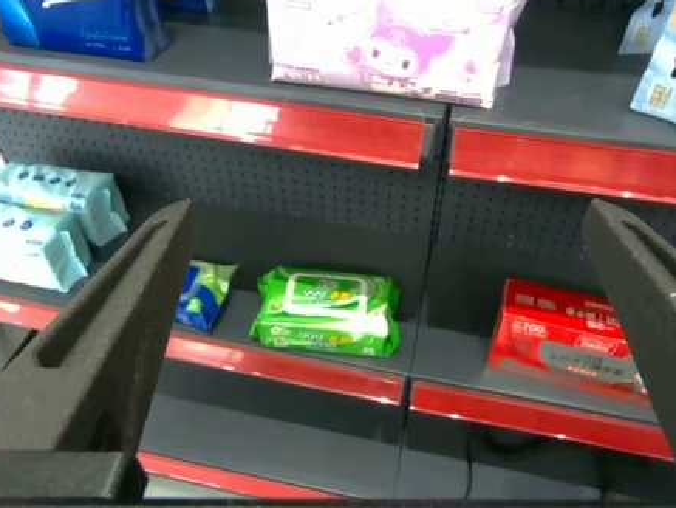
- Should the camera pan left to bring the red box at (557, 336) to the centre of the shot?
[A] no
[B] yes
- [A]
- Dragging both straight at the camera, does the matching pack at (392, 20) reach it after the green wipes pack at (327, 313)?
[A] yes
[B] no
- [B]
